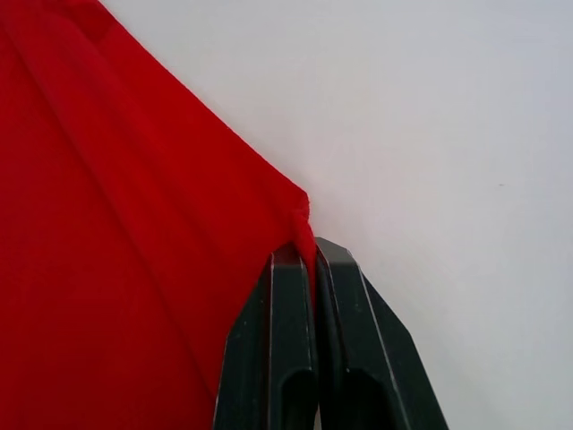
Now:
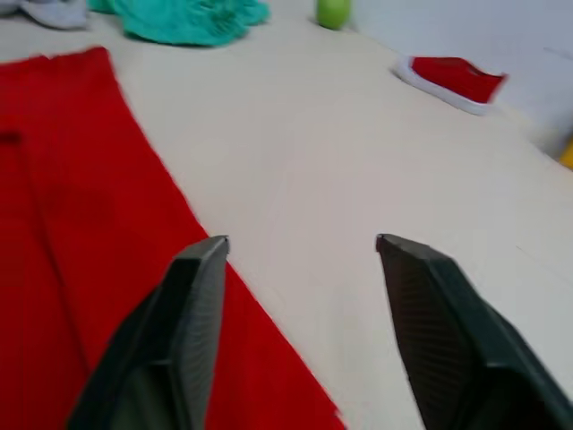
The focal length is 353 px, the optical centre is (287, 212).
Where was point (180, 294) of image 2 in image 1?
on the gripper
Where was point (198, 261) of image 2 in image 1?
on the gripper
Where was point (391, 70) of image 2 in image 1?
out of view
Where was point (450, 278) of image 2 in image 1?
on the gripper
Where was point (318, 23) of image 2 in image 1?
out of view
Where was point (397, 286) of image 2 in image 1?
on the gripper
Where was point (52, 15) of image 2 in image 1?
out of view
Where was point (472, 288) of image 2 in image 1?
on the gripper
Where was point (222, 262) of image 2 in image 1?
on the gripper
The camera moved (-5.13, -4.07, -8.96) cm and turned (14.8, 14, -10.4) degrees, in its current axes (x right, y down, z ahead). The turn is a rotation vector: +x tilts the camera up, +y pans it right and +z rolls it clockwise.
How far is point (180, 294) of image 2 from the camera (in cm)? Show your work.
Match in image 1: it moves with the camera, so can't triangulate
Depth ≈ 6.7 cm
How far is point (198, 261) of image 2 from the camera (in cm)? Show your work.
Match in image 1: it moves with the camera, so can't triangulate
Depth ≈ 7.6 cm
